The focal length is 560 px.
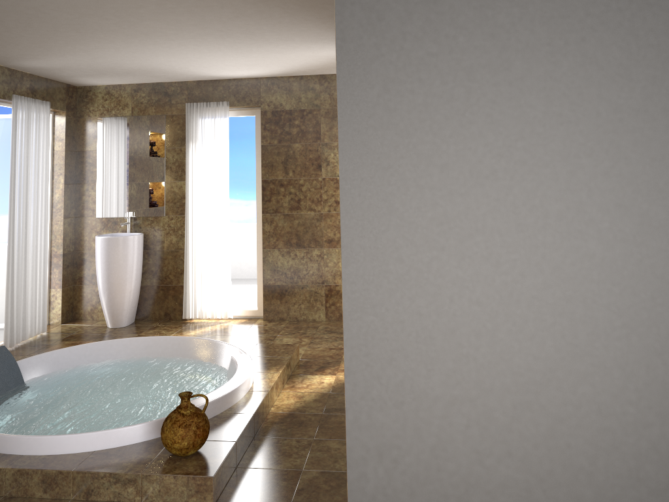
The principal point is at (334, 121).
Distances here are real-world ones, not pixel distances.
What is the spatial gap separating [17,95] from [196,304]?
2.66m

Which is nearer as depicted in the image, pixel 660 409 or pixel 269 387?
pixel 660 409

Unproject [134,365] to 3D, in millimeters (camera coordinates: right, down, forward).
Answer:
(-1480, 1803, 4173)

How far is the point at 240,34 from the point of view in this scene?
4.21m

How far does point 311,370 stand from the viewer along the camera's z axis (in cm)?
421

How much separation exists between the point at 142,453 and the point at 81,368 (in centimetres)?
169

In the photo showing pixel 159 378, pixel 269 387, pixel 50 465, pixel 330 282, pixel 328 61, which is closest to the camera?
pixel 50 465

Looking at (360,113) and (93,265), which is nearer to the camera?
(360,113)

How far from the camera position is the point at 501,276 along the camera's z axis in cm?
183

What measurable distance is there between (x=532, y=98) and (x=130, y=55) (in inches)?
149

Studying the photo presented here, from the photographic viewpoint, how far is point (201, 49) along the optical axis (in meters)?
4.63

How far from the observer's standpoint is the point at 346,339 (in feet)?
6.16

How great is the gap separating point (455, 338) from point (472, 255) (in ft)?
0.89

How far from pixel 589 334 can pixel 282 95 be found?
4.45 metres

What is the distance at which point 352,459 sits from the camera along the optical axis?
1836 mm

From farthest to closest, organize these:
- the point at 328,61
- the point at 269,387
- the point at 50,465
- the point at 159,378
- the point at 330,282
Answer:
the point at 330,282 → the point at 328,61 → the point at 159,378 → the point at 269,387 → the point at 50,465

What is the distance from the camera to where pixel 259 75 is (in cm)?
586

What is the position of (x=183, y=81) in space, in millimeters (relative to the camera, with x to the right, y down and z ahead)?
(-1620, -427, 6074)

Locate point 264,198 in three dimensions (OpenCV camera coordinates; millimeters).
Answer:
(-726, 799, 5839)

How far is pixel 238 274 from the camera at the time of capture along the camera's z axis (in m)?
8.40

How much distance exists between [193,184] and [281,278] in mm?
1333

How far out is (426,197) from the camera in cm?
189
